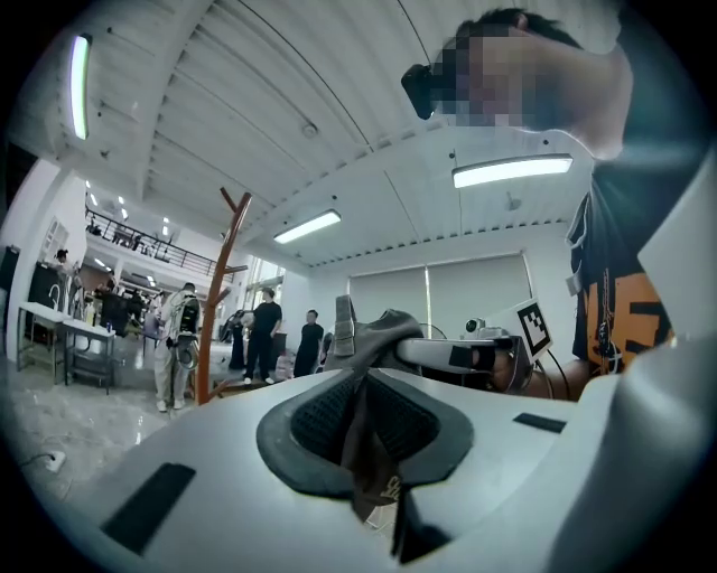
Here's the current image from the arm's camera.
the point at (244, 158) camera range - 54.3 inches
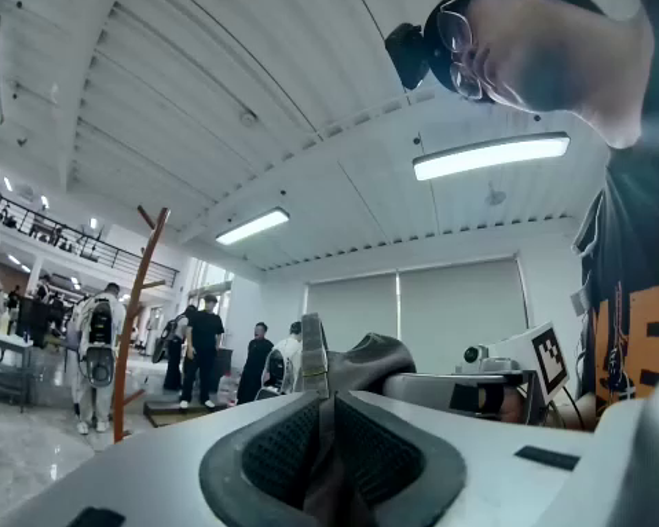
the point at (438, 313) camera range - 108.8 inches
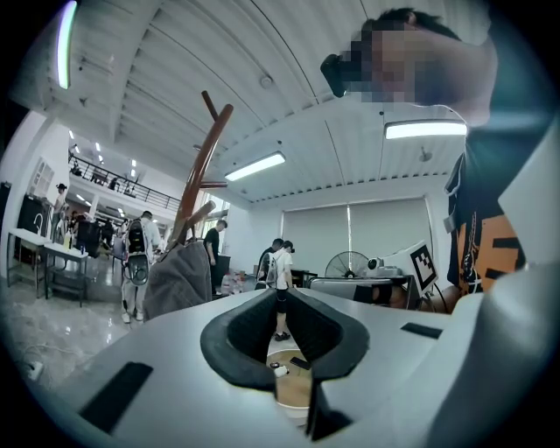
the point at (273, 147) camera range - 76.4 inches
